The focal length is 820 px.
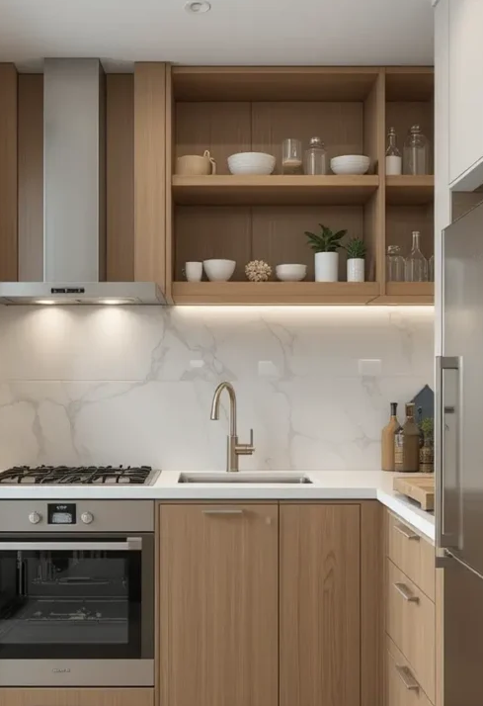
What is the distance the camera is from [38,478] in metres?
3.09

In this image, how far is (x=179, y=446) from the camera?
358 cm

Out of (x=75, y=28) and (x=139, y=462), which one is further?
(x=139, y=462)

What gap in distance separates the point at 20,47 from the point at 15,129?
325mm

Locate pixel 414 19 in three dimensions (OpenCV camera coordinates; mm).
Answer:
(612, -1182, 2968)

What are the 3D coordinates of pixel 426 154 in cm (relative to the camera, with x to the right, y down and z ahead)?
(76, -81, 342)

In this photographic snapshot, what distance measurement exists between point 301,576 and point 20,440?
1397mm

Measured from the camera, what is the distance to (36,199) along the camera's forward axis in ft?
11.2

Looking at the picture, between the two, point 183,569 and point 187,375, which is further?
point 187,375

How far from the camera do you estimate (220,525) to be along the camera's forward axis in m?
2.96

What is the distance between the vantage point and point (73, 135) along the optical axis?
3284mm

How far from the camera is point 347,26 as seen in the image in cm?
301

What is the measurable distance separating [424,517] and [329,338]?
1.36 metres

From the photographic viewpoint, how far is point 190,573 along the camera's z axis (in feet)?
9.69

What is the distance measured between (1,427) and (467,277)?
2.27 m

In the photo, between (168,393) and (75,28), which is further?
(168,393)

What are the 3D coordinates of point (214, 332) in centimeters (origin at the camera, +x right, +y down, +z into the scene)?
(-12, -9, 359)

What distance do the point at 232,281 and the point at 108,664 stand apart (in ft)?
5.35

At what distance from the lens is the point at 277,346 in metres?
3.61

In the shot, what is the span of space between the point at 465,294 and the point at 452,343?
0.53ft

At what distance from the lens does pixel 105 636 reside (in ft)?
9.64
